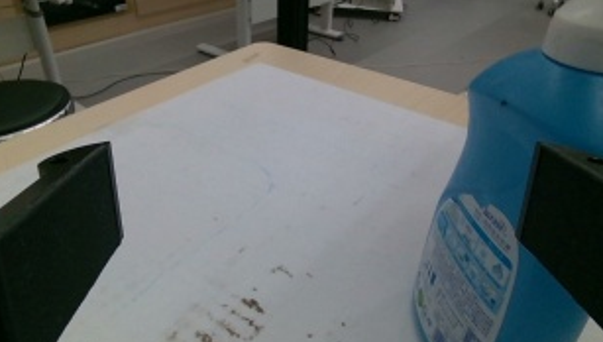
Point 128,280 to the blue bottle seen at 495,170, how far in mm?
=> 231
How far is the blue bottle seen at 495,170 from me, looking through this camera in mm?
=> 179
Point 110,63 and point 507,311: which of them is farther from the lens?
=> point 110,63
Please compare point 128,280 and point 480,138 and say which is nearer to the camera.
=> point 480,138
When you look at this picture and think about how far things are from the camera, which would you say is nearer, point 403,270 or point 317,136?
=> point 403,270
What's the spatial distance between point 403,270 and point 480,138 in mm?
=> 143
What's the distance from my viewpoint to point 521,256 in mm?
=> 176
